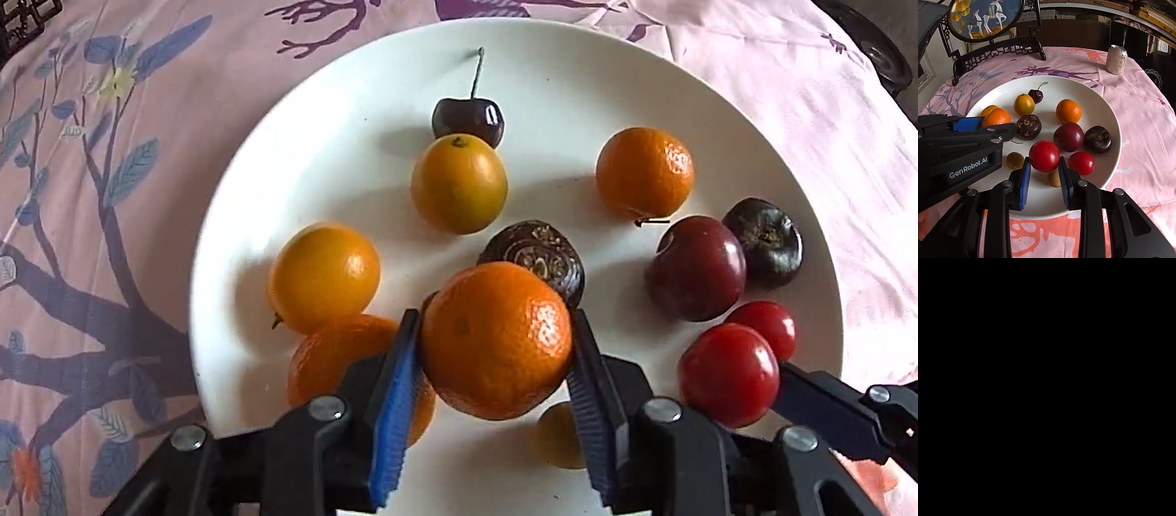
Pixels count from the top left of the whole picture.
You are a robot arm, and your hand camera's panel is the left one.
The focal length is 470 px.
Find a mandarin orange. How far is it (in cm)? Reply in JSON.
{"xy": [496, 320], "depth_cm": 10.1}
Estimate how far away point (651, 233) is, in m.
0.196
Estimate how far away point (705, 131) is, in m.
0.212
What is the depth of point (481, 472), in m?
0.139
